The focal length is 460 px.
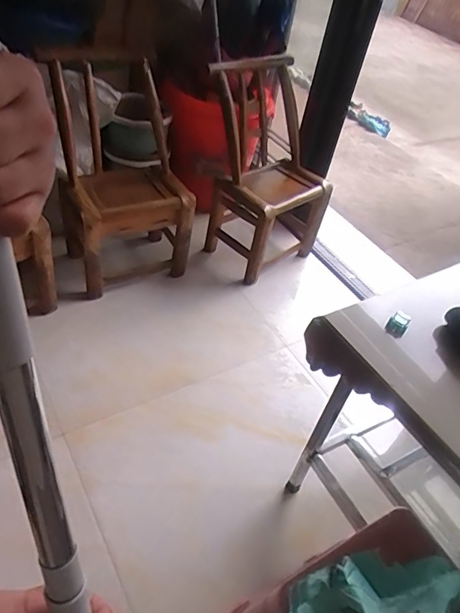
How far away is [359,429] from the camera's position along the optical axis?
114.3 centimetres

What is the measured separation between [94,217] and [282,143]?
0.889m

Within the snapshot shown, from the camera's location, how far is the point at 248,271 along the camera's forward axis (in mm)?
1708

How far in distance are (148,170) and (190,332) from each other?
578mm

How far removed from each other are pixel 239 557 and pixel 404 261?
4.425ft

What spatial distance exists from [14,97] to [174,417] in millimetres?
1219

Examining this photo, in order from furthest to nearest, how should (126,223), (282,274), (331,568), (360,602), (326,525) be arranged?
(282,274) → (126,223) → (326,525) → (331,568) → (360,602)

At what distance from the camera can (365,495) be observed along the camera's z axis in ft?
3.794

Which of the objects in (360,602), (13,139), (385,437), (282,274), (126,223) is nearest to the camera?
(13,139)

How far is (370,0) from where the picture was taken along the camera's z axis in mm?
1468

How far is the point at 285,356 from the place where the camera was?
154.1cm

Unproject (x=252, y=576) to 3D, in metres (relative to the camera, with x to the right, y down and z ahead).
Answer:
(0.053, 0.634, 1.089)

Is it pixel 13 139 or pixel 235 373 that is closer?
pixel 13 139

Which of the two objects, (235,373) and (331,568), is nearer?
(331,568)

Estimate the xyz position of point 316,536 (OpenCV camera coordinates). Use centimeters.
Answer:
(21.1, 56.0, 113.1)

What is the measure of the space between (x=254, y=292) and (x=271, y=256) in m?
0.276

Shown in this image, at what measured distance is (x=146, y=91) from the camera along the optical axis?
1.594m

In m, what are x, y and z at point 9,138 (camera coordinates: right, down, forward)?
(-0.094, -0.072, 0.199)

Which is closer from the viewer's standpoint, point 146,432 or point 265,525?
point 265,525

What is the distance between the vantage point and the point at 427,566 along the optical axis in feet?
2.023

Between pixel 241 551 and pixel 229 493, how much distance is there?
13.9cm

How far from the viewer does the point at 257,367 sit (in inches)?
58.72

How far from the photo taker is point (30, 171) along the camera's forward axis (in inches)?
8.55
